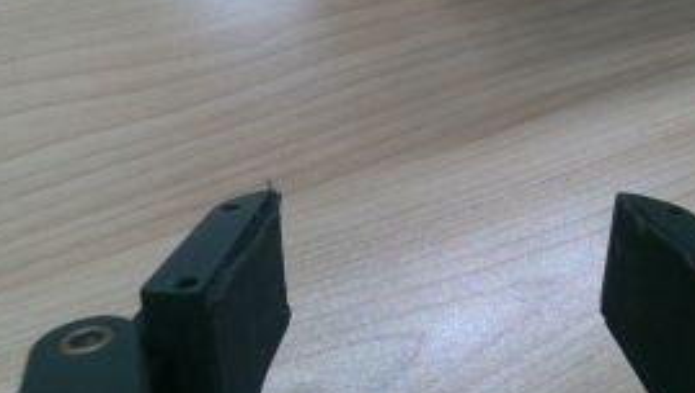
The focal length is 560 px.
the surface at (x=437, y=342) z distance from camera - 13.7 centimetres
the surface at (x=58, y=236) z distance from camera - 15.6 centimetres
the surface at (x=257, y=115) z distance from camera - 18.4 centimetres
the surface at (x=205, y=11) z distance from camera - 21.6 centimetres
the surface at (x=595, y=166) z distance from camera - 17.3 centimetres
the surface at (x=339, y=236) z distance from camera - 15.6 centimetres
